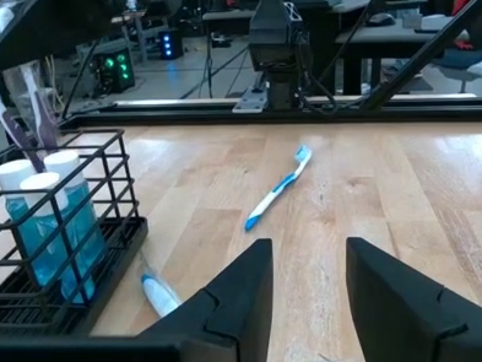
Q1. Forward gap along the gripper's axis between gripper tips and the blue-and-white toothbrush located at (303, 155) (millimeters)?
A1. About 395 millimeters along the axis.

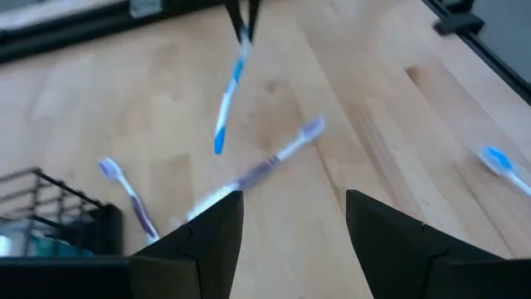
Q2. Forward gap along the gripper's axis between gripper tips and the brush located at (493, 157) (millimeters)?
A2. About 138 millimeters along the axis.

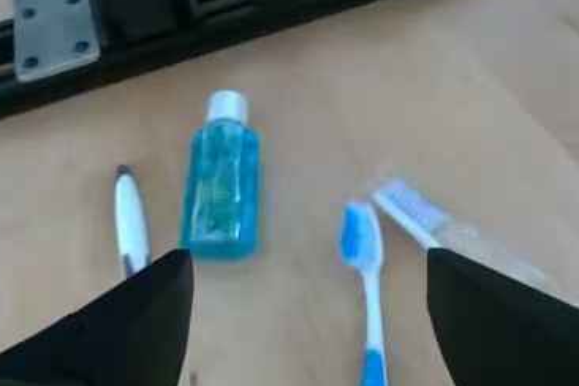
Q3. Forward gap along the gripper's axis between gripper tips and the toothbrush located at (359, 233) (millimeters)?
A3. About 99 millimeters along the axis.

